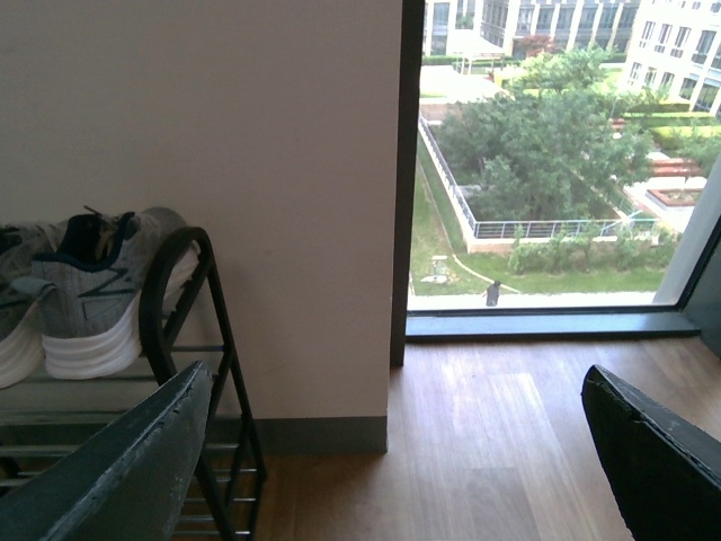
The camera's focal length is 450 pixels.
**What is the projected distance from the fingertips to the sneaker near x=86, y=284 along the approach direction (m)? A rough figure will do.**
roughly 0.24m

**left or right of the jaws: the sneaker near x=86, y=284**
left

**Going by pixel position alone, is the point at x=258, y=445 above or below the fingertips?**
below

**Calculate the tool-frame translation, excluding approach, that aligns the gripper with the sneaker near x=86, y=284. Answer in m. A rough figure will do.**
left: 0.24m, then down: 0.12m

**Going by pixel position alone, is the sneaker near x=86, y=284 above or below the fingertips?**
above

